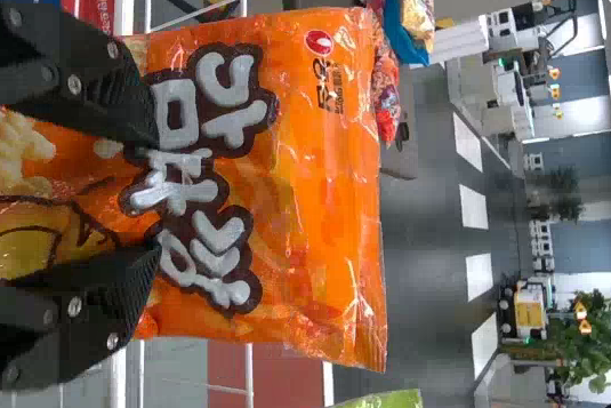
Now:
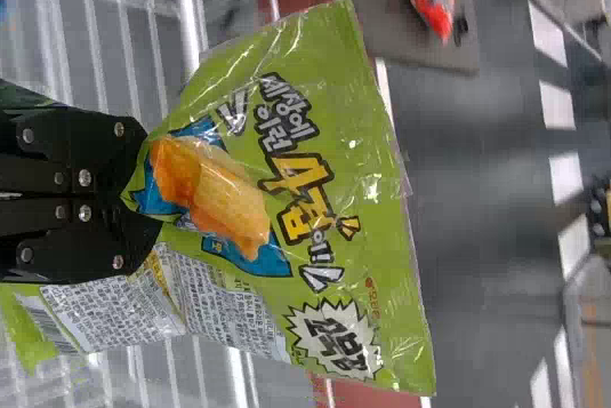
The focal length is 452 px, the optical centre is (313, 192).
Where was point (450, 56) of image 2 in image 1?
[391, 157]
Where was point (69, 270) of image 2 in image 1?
on the gripper
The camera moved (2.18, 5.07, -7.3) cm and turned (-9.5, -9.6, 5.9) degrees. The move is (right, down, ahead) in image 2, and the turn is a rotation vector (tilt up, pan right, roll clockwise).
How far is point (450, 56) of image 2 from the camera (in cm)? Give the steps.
In image 1: (391, 157)
Lens distortion: small
Without the rotation = (391, 157) rotated by (9.5, 9.6, -5.9) degrees = (467, 64)
Parallax in x = 467 - 450 = 17 px
Pixels from centre = 467 - 313 = 154 px
Depth = (focal length * move right - pixels from centre * move ahead) / parallax = (452 * 2.18 - 154 * (-7.3)) / 17 = (985.36 - (-1124.2)) / 17 = 2109.56 / 17 = 124.1 cm
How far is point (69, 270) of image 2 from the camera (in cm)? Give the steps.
In image 1: it moves with the camera, so can't triangulate
Depth by eye ≈ 13.8 cm
